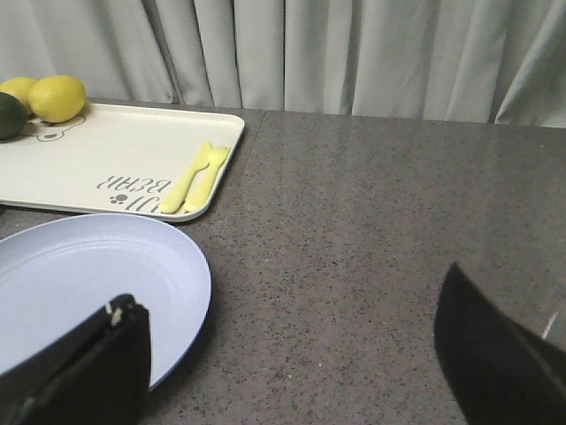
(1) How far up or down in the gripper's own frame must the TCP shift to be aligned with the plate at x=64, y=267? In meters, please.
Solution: down by 0.132
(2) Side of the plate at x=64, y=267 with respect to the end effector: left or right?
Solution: left
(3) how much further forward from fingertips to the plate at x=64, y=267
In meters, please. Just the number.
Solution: 0.267
